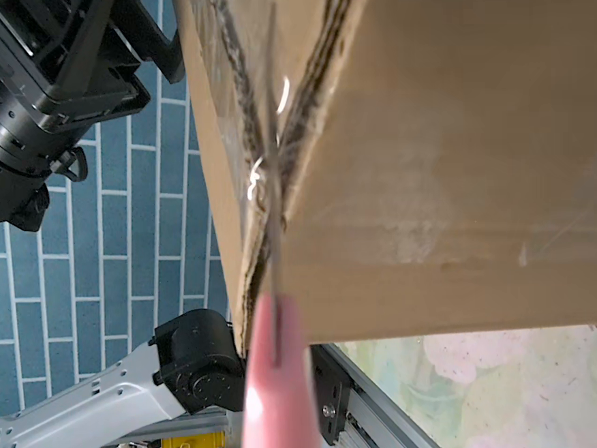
Q1. nearer the camera? the spot at <465, 220> or the spot at <330, 398>
A) the spot at <465, 220>
B) the spot at <330, 398>
A1. A)

Q2. Please tell me the depth of the spot at <247, 231> as seen from the camera.
A) 18 cm
B) 11 cm
C) 30 cm
D) 7 cm
A2. B)

Q3. What's the camera's distance to the spot at <498, 428>?
A) 25 cm
B) 16 cm
C) 6 cm
D) 10 cm
A3. A)

Q4. Camera-wise, the spot at <124, 239> or the spot at <589, 153>, which is closer?
A) the spot at <589, 153>
B) the spot at <124, 239>
A4. A)

Q5. Work out how far the spot at <576, 278> is from the camera's viewpoint.
A) 10 cm
B) 3 cm
C) 17 cm
D) 6 cm
A5. C)

Q6. Please estimate how far the spot at <124, 239> lies from the spot at <465, 220>.
A) 65 cm
B) 104 cm
A6. A)

